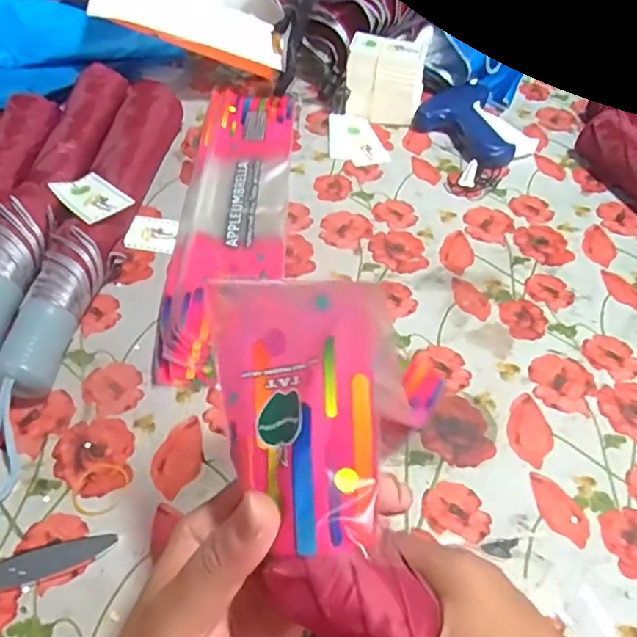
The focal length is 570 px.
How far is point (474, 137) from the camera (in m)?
0.591
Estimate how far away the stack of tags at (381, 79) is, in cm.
60.2
